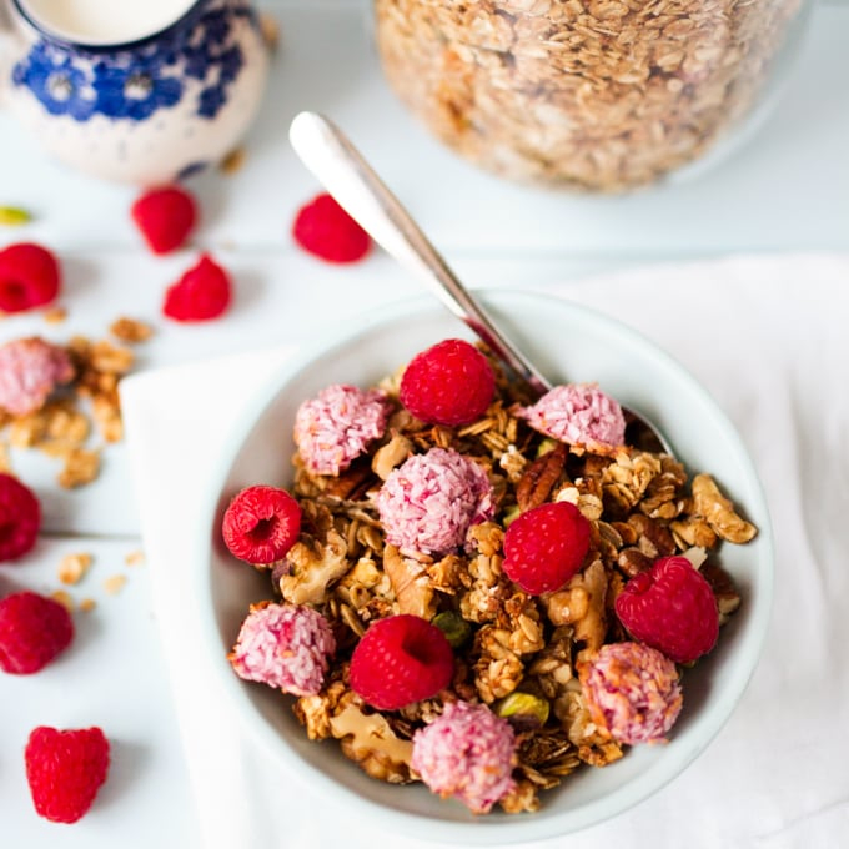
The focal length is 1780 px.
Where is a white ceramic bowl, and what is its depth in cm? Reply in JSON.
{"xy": [561, 361], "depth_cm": 43.6}
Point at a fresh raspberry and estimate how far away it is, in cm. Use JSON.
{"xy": [671, 609], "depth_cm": 37.6}
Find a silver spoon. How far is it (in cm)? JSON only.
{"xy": [416, 247], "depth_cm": 42.3}
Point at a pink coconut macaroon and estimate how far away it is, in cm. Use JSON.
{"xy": [433, 502], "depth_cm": 39.3}
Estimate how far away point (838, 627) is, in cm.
46.2
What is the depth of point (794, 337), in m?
0.492
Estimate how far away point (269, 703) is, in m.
0.398
